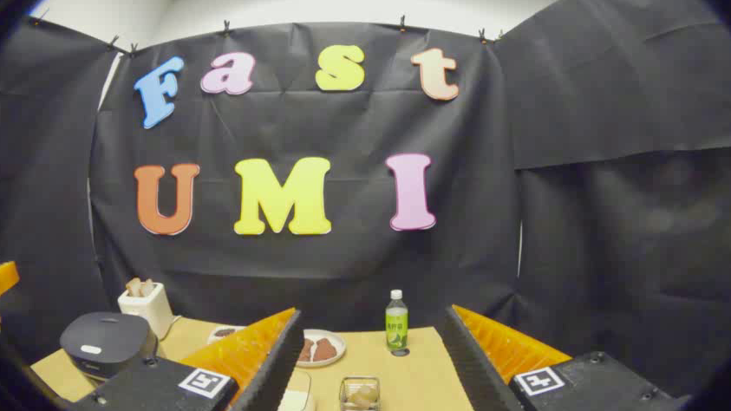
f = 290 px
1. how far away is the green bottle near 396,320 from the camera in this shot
70.2 centimetres.
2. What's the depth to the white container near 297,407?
40.8 centimetres.
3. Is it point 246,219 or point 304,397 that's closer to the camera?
Point 304,397.
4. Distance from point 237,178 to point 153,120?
50.9 centimetres.
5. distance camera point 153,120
86.0 centimetres.
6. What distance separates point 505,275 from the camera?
99.1 centimetres.
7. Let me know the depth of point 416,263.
98.2 centimetres.
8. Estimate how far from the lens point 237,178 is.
92.9 centimetres.
